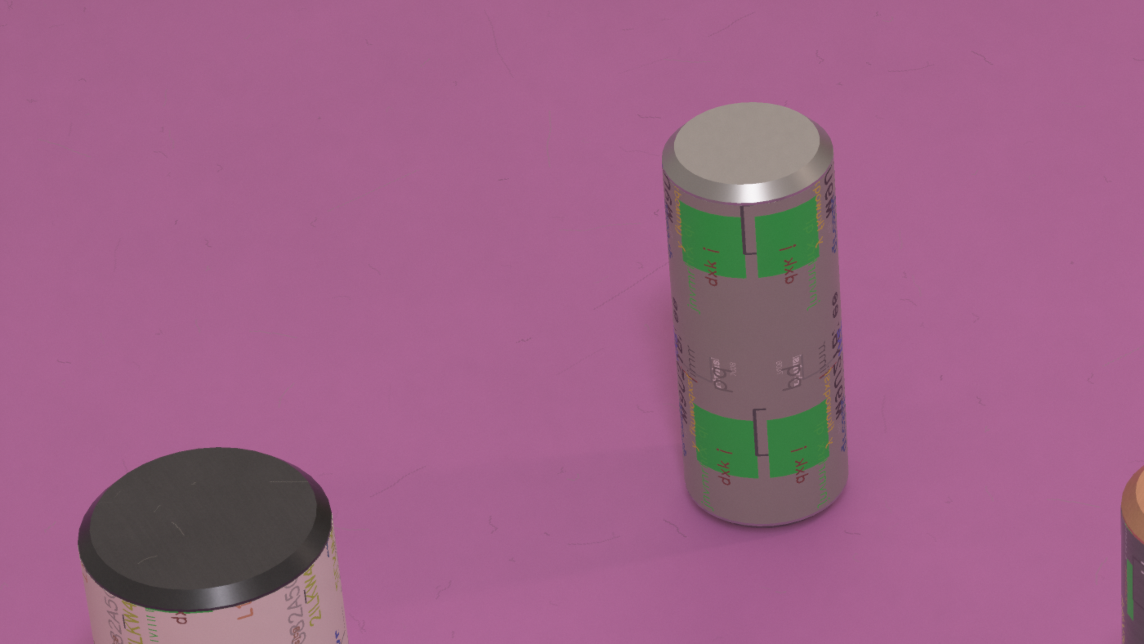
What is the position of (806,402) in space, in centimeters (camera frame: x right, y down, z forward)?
(7.4, 2.5, 154.7)

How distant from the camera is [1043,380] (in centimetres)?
163.0

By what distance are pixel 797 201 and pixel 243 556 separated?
215 mm

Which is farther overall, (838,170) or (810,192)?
(838,170)

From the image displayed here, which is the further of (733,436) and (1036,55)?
(1036,55)

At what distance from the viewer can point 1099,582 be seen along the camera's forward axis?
5.064ft

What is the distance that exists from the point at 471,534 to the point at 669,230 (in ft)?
0.424

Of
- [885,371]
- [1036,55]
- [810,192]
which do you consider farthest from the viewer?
[1036,55]

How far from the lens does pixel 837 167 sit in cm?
173.8

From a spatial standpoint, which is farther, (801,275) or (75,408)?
(75,408)

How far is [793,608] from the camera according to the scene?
5.065 feet

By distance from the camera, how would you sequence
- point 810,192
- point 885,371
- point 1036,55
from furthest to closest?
1. point 1036,55
2. point 885,371
3. point 810,192

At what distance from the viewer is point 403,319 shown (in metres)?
1.682

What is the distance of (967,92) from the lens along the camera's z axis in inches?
69.69

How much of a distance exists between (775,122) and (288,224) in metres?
0.267

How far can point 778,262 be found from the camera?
151.2 cm

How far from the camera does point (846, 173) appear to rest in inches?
68.28

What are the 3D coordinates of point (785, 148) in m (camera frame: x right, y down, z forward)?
(0.066, -0.053, 1.512)

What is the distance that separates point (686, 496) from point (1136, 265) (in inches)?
7.58

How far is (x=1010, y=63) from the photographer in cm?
178.4

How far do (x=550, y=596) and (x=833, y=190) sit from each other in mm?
159

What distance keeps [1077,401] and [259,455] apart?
1.021 feet

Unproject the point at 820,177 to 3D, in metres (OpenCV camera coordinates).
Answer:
(0.076, -0.044, 1.506)
